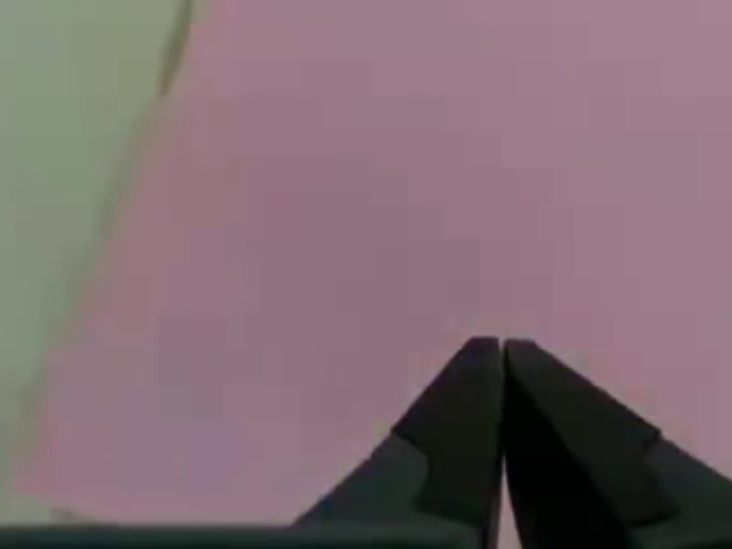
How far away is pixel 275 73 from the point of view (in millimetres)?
132

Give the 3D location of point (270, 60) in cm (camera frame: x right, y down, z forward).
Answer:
(-1.7, -3.8, 13.2)

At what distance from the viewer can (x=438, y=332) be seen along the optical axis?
0.448 ft

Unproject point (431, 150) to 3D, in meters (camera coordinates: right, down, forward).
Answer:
(0.012, -0.022, 0.133)

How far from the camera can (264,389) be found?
138 mm

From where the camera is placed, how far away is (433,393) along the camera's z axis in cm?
8.3

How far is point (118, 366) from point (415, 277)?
5.5cm

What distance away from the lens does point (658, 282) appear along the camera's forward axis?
5.33 inches

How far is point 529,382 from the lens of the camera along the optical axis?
0.282ft

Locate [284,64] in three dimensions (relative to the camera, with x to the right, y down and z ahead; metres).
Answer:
(-0.014, -0.037, 0.132)

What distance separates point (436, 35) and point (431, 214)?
32mm

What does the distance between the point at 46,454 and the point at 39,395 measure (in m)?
0.01

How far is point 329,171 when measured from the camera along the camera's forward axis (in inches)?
5.27

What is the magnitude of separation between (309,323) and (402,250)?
2.1 cm

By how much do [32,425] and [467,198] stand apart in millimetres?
88

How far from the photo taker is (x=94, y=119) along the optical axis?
133mm

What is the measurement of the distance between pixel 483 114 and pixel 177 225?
5.8cm

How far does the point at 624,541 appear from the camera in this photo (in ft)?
0.19
